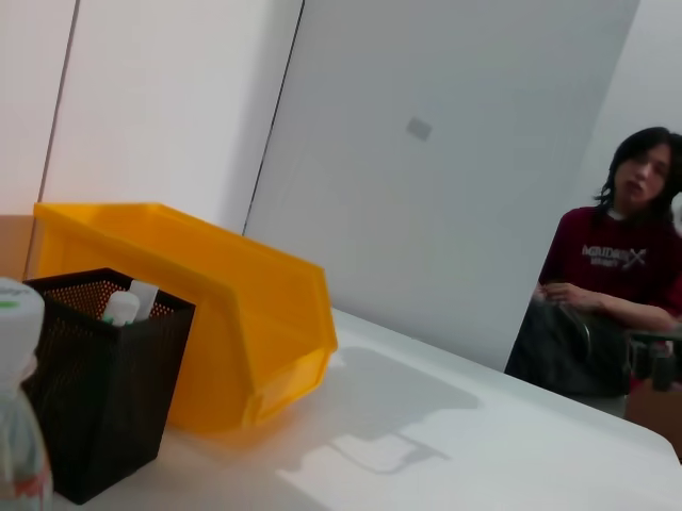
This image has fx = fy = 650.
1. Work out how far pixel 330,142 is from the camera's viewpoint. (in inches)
33 inches.
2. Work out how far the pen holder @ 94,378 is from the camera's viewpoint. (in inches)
14 inches.
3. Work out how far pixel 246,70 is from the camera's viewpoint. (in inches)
29 inches.
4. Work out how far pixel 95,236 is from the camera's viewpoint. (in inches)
18 inches.
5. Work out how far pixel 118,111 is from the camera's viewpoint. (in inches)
22 inches.
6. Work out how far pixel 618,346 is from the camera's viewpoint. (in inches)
71 inches.
